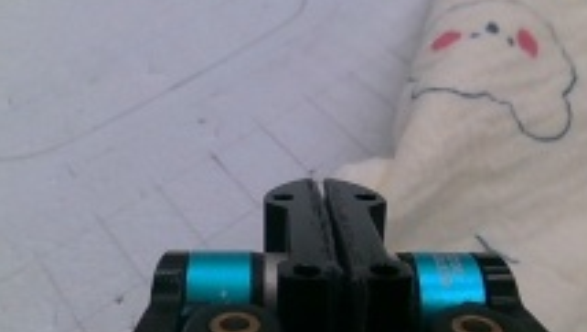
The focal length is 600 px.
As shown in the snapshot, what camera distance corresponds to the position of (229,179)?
0.179 meters

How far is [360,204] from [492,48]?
0.116 m

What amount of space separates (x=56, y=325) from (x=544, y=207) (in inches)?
5.46

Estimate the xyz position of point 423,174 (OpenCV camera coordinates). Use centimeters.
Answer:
(3.6, 0.3, 16.9)

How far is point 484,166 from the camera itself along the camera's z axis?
6.95 inches

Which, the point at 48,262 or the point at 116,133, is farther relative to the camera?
the point at 116,133

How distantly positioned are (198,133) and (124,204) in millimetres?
34

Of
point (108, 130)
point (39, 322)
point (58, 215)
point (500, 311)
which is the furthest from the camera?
point (108, 130)

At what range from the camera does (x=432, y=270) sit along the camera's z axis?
86 mm

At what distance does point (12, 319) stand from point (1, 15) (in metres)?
0.126

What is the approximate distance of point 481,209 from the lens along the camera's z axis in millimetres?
172

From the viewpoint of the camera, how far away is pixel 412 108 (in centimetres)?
18.3

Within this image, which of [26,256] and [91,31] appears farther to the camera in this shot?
[91,31]

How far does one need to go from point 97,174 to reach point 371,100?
0.092 meters

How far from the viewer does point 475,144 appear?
0.178m

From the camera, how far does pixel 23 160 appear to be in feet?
0.587

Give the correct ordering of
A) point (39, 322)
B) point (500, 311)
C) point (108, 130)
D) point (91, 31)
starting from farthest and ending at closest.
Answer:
point (91, 31) → point (108, 130) → point (39, 322) → point (500, 311)

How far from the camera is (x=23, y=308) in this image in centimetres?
14.9

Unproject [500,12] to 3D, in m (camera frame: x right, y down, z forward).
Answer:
(0.071, -0.052, 0.211)

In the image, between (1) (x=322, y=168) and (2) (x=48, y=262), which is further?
(1) (x=322, y=168)

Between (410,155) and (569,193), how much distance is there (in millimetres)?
49

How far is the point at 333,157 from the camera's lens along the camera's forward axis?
186 millimetres

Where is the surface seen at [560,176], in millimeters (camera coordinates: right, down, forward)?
(79, 3, 180)
